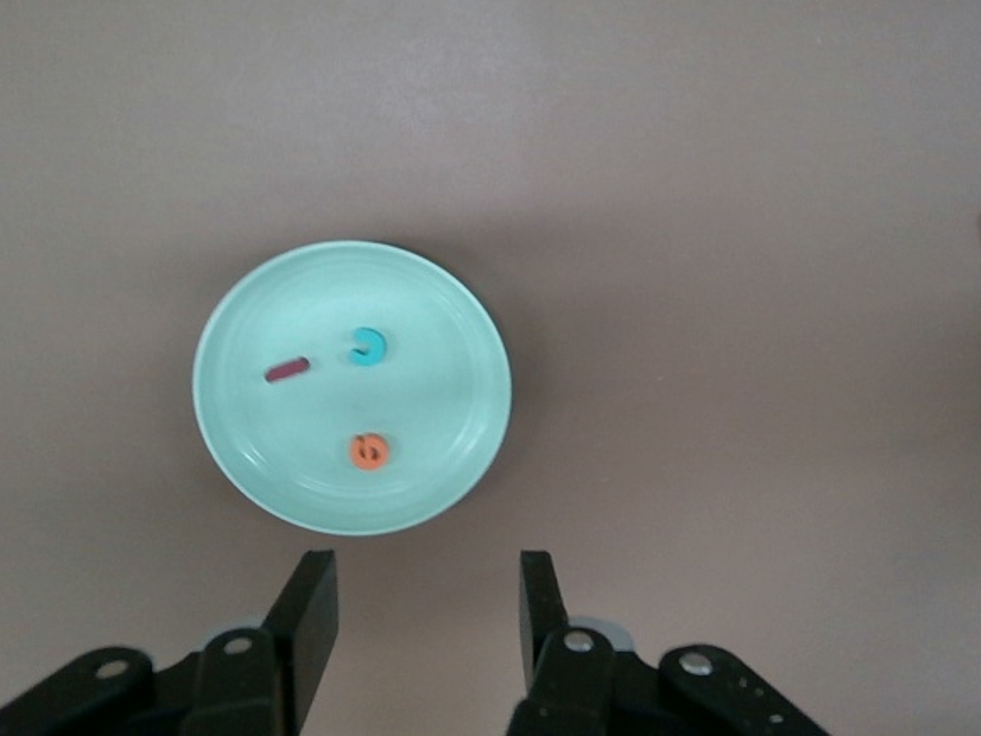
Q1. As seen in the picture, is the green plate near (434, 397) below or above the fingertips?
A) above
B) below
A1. A) above

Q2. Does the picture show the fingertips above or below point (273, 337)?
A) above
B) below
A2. B) below

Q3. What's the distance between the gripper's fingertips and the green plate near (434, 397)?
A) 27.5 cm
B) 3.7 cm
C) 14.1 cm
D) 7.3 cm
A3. A) 27.5 cm

